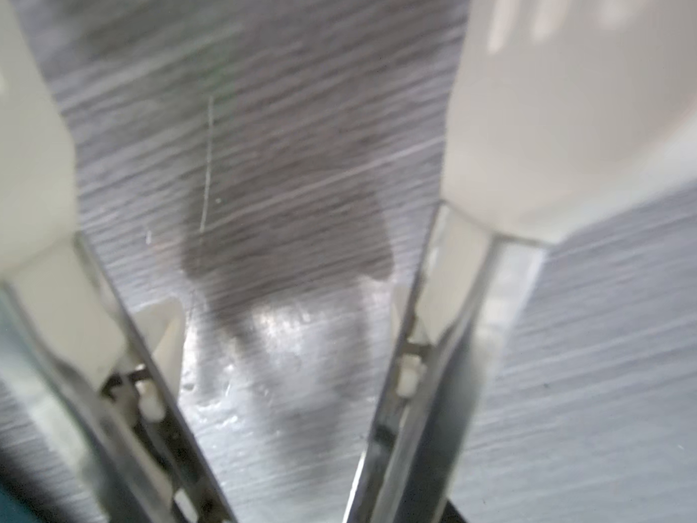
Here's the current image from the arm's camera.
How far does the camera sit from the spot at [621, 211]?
Looks like 9.4 centimetres.
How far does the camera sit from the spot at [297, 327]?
Looks like 9.3 centimetres.
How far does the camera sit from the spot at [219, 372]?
Looks like 9.5 centimetres.
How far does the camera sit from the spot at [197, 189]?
Looks like 7.1 centimetres.
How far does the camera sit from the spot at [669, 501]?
Looks like 16.5 centimetres.
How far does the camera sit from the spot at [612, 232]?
Looks like 9.8 centimetres.
